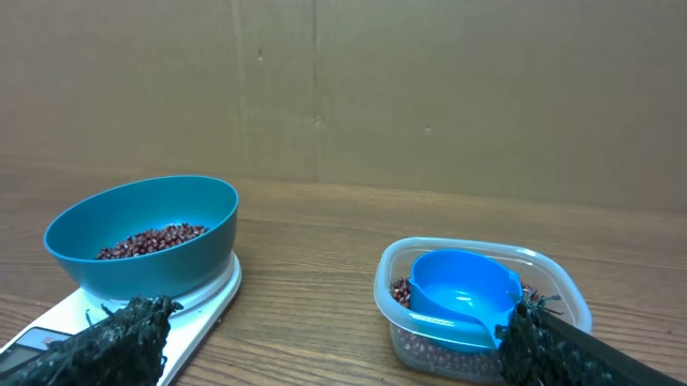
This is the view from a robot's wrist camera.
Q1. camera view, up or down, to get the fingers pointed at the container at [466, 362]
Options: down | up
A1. down

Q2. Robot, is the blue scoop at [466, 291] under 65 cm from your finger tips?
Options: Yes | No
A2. Yes

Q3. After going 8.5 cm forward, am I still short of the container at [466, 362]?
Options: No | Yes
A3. Yes

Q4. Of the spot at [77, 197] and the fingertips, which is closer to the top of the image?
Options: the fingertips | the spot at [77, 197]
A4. the spot at [77, 197]

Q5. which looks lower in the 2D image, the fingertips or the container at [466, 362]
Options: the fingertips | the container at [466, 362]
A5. the container at [466, 362]

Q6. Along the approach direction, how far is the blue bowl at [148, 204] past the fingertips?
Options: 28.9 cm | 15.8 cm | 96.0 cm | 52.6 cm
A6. 28.9 cm

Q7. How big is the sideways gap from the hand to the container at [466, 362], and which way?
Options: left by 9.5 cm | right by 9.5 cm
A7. right by 9.5 cm

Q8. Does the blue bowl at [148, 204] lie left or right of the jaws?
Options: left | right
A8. left

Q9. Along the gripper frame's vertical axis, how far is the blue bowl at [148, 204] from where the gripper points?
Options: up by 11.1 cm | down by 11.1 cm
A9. down by 11.1 cm

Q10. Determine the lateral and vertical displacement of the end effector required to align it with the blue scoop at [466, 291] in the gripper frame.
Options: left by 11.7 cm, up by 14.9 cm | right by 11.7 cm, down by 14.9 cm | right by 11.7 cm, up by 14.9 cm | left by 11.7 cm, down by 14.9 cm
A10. right by 11.7 cm, down by 14.9 cm

